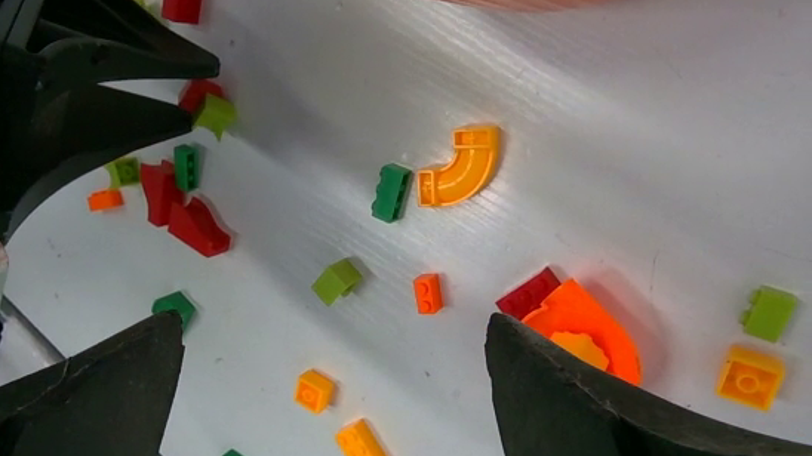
Taking the top-left corner as the origin, which would have the minimum y pixel coordinate, the curved yellow lego located at x=445, y=185 or the small orange brick located at x=316, y=390?
Options: the curved yellow lego | the small orange brick

the curved yellow lego

Once the picture is rotated 180 degrees, which would have the larger top-origin y pixel value, the small orange brick located at x=316, y=390 or the curved yellow lego located at x=445, y=185?
Options: the curved yellow lego | the small orange brick

the curved yellow lego

If someone meant to list the small orange brick located at x=316, y=390 and the curved yellow lego located at x=445, y=185 from right to left but mistakenly went left to right, which would they name first, the curved yellow lego located at x=445, y=185 or the small orange brick located at x=316, y=390?
Options: the curved yellow lego | the small orange brick

the small orange brick

